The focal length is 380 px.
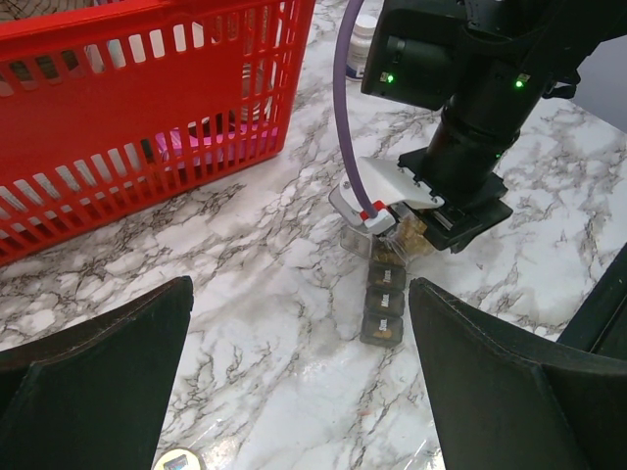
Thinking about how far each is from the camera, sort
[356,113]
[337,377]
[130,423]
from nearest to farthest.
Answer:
[130,423], [337,377], [356,113]

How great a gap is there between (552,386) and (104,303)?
410 mm

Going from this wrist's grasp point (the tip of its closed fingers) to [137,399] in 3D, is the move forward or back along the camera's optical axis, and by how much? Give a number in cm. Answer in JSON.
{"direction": "back", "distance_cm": 4.5}

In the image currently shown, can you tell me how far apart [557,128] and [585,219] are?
0.187 meters

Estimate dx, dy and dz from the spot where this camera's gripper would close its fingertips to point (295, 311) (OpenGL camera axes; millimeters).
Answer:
(-15, -56, -248)

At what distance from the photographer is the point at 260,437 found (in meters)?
0.331

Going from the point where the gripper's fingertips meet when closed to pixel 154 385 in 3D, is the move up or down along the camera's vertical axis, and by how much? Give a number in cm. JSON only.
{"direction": "down", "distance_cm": 2.5}

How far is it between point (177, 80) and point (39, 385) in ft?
1.046

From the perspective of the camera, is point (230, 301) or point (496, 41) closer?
point (496, 41)

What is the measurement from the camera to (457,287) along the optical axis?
0.433m

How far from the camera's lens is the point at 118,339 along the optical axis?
0.093m

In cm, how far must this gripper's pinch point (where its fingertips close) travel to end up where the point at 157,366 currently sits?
5.7

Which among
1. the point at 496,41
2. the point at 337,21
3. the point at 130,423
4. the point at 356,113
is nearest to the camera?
the point at 130,423

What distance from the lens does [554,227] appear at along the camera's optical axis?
1.624ft

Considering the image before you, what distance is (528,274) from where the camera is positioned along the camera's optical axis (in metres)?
0.451

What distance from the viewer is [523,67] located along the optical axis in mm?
235

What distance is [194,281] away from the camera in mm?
406

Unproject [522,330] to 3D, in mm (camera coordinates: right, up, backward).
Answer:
(51, -22, -94)

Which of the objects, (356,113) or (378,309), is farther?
(356,113)

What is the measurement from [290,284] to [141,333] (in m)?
0.310

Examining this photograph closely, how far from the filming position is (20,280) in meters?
0.387

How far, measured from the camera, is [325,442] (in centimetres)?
33.4

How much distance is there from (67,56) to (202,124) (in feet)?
0.442

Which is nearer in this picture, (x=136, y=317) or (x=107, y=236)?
(x=136, y=317)

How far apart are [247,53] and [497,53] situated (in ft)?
0.725

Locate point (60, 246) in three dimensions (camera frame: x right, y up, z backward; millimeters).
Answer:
(-278, -7, -413)

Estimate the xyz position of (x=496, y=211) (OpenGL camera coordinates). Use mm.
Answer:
(163, 25, -345)
